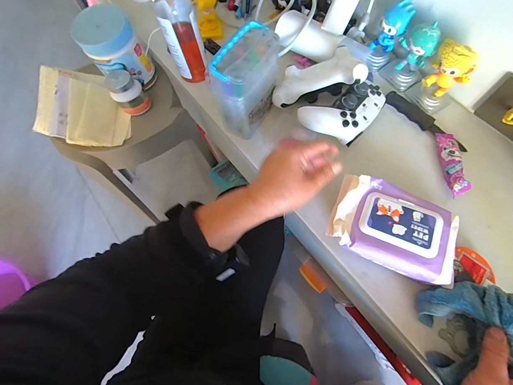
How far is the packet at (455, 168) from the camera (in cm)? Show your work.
Endpoints: (440, 132), (459, 195)
Physical size ~ 10.5 cm
Size in the image = sqrt((459 - 440)**2 + (195 - 132)**2) = 66 px
Focal length ~ 260 px
Distance = focal length * physical size / size in the image = 260 * 10.5 / 66 = 41.4 cm
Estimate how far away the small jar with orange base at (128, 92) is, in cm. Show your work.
Endpoints: (109, 72), (145, 112)
Physical size ~ 10.6 cm
Size in the image = sqrt((145 - 109)**2 + (112 - 72)**2) = 54 px
Distance = focal length * physical size / size in the image = 260 * 10.6 / 54 = 51.0 cm
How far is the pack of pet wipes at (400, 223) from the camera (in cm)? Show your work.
Endpoints: (335, 202), (455, 255)
Physical size ~ 17.6 cm
Size in the image = sqrt((455 - 335)**2 + (255 - 202)**2) = 131 px
Distance = focal length * physical size / size in the image = 260 * 17.6 / 131 = 34.9 cm
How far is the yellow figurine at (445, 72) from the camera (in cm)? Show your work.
Endpoints: (468, 46), (421, 109)
Physical size ~ 13.3 cm
Size in the image = sqrt((468 - 421)**2 + (109 - 46)**2) = 79 px
Distance = focal length * physical size / size in the image = 260 * 13.3 / 79 = 43.8 cm
